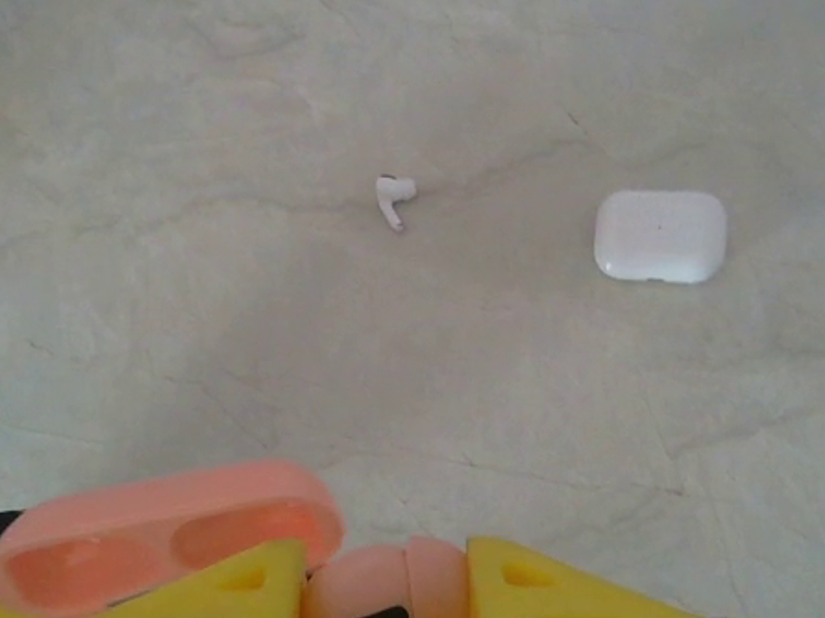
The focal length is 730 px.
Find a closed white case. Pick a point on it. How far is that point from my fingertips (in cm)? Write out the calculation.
Where the fingertips would meet: at (384, 580), depth ≈ 9.3 cm
Closed white case: at (661, 235), depth ≈ 34.5 cm
Forward = object depth − fingertip depth = 34.5 − 9.3 = 25.2 cm
Right of the fingertips ≈ 13.6 cm
Down from the fingertips ≈ -6.8 cm
Straight-line distance = √(forward² + right² + down²) = √(25.2² + 13.6² + (-6.8)²) = 29.4 cm
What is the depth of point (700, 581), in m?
0.316
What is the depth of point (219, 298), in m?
0.439
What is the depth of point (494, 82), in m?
0.419
